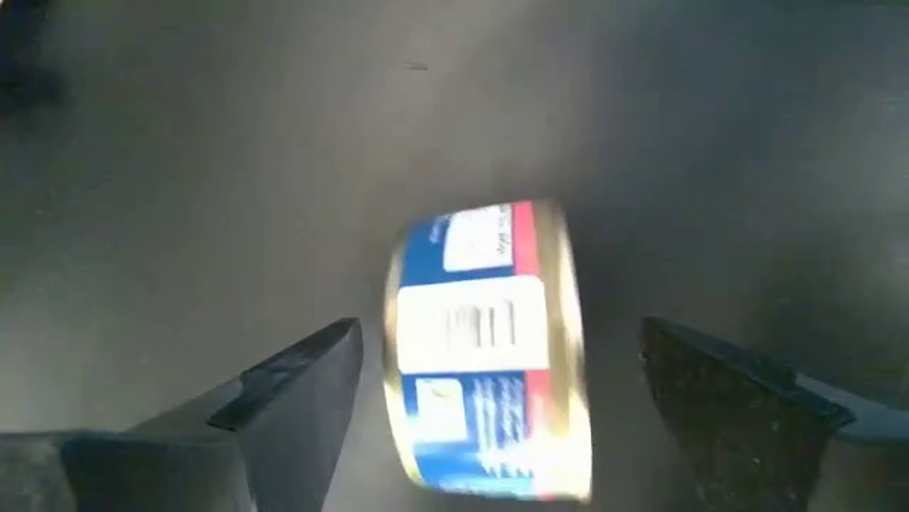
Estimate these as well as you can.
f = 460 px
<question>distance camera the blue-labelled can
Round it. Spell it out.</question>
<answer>four inches</answer>
